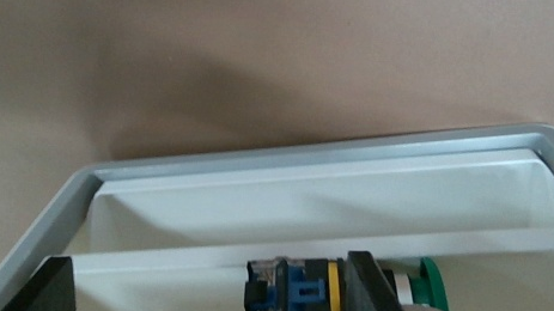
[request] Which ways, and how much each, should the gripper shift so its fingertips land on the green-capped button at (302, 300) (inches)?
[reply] Right by 1.3 in, down by 0.7 in and forward by 0.2 in
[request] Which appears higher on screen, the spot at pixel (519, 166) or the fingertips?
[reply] The spot at pixel (519, 166)
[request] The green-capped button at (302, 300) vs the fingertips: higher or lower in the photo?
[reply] Lower
